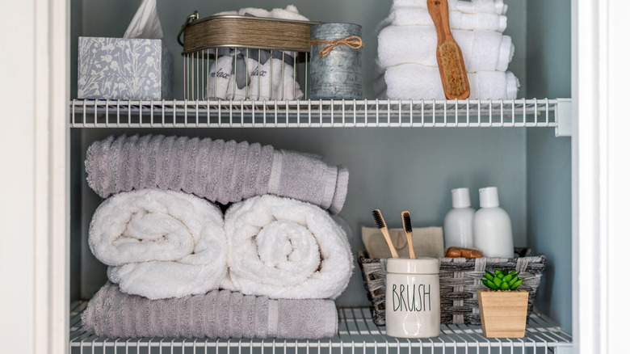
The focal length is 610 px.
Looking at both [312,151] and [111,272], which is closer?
[111,272]

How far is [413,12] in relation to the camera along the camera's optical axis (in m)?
1.08

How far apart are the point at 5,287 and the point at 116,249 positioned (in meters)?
0.22

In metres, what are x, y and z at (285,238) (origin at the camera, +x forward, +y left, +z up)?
(1.00, 0.05, -0.10)

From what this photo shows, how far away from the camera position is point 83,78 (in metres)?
1.00

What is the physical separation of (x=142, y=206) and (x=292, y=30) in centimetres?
40

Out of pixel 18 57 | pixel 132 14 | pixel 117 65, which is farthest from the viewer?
pixel 132 14

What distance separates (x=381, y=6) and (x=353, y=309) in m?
0.65

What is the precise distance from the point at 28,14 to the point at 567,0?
858mm

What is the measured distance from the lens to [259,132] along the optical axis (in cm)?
129

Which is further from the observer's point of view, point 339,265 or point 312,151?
point 312,151

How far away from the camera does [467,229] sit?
1.18 meters

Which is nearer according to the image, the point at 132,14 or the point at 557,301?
the point at 557,301

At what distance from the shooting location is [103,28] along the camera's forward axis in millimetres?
1289

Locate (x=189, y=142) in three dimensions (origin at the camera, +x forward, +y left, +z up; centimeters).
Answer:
(104, 21, 6)

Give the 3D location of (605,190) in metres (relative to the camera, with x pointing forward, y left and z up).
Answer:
(0.85, -0.41, -0.02)

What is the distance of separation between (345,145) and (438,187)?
220mm

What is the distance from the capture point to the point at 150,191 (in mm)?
1028

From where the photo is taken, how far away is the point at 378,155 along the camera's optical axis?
1.30 meters

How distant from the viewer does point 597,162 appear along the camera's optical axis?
0.87 m

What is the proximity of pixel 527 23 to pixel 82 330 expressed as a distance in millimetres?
1064

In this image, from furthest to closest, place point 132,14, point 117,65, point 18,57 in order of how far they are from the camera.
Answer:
point 132,14, point 117,65, point 18,57

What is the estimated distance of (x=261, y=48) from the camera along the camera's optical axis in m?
1.05
